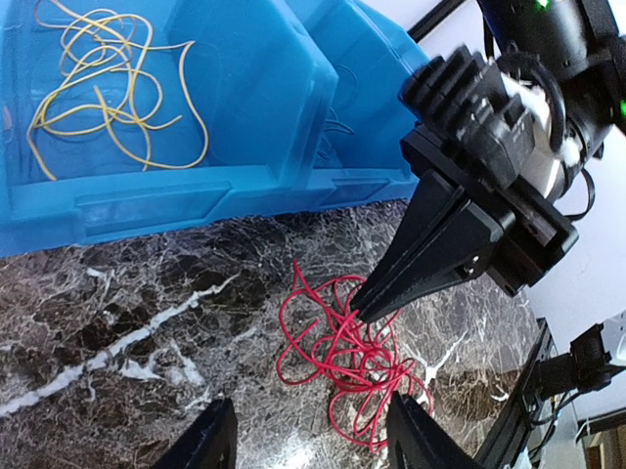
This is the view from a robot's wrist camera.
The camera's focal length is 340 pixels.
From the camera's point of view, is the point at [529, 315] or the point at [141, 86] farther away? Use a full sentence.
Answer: Measured from the camera, the farther of the point at [141, 86] and the point at [529, 315] is the point at [529, 315].
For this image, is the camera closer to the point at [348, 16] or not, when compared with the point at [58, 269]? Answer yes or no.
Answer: no
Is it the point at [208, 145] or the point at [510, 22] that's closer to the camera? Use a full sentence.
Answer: Comparing the point at [208, 145] and the point at [510, 22], the smaller distance from the camera belongs to the point at [510, 22].
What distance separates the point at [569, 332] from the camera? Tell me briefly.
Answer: The scene depth at the point at [569, 332] is 53.8 cm.
